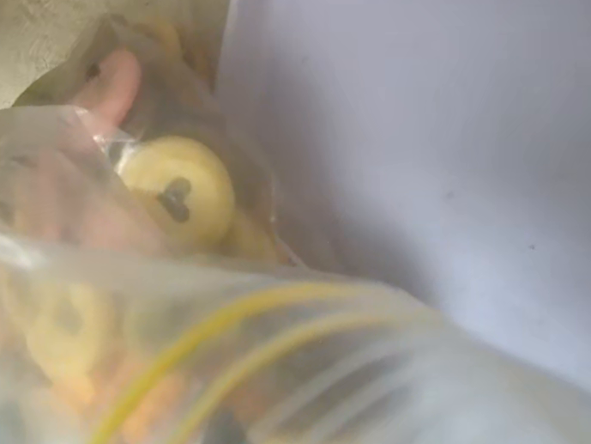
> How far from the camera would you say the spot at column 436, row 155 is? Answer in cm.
15.3
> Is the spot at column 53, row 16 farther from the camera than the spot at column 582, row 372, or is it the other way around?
spot at column 53, row 16
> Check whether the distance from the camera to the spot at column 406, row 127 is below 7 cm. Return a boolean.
false
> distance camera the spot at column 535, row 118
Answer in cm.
14.2
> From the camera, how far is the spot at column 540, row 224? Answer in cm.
14.5
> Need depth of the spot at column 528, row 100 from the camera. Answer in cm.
14.2
